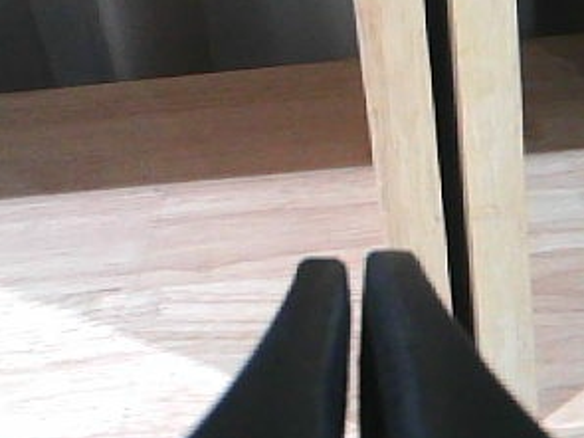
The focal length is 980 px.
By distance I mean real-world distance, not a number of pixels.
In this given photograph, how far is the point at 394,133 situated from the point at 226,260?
0.18 metres

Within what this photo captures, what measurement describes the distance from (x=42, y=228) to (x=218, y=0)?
24.5 cm

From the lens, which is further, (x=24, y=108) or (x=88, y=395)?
(x=24, y=108)

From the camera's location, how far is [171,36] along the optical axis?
0.67m

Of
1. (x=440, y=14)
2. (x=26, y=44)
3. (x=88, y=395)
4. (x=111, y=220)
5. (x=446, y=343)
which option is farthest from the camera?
(x=26, y=44)

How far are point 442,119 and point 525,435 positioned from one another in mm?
207

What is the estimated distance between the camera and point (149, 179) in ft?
1.63

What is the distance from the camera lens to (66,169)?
1.707 ft

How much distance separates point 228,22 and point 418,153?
42.0 centimetres

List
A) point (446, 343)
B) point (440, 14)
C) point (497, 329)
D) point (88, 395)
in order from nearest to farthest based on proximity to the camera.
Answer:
point (446, 343) → point (440, 14) → point (497, 329) → point (88, 395)

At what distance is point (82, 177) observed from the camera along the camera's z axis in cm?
51.1

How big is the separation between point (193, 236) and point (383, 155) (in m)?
0.19

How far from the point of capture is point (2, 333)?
0.41 m

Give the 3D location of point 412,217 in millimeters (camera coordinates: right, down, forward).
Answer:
(34, 0, 278)

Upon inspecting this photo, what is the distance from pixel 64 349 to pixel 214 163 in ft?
0.45

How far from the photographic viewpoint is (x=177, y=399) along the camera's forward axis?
0.36 meters

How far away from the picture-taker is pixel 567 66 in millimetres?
536

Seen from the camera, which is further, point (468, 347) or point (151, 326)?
point (151, 326)

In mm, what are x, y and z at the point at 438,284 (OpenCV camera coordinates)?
(43, 19, 291)

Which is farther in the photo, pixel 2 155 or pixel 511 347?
pixel 2 155

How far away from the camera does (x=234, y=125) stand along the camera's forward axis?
53.5 cm

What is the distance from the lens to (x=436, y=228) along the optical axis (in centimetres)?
28.1

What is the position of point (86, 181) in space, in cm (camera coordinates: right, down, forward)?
(-10.4, -2.0, 50.6)
